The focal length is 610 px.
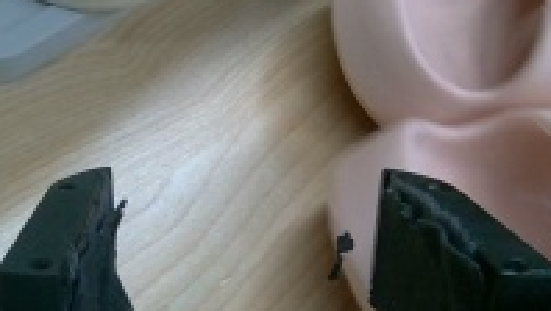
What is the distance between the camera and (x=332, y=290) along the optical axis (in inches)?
7.60

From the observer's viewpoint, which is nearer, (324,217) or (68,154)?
(68,154)

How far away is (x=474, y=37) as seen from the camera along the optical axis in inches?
8.68

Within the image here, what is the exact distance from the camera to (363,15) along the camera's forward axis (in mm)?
212

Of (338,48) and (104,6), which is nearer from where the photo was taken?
(104,6)

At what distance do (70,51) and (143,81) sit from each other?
0.026 meters

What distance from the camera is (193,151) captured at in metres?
0.196

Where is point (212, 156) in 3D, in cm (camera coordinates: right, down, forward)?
(-2.1, 0.1, 19.8)

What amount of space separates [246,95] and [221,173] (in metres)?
0.034

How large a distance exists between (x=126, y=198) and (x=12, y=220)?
0.111 ft

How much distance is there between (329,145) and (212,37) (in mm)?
58

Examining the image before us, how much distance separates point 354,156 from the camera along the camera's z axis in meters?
0.197

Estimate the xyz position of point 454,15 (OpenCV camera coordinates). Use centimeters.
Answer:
(6.0, -4.7, 22.3)

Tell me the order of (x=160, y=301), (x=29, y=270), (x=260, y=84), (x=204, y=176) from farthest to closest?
(x=260, y=84), (x=204, y=176), (x=160, y=301), (x=29, y=270)

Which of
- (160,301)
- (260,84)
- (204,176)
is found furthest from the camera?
(260,84)

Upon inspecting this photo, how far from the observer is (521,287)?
76mm

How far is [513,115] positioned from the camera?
0.192m

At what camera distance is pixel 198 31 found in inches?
8.72

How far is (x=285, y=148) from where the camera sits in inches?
8.36

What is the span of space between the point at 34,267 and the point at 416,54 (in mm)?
156

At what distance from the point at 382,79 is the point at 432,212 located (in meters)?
0.121

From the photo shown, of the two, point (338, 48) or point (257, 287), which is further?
point (338, 48)

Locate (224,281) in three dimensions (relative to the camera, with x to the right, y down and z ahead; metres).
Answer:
(-0.016, 0.038, 0.179)
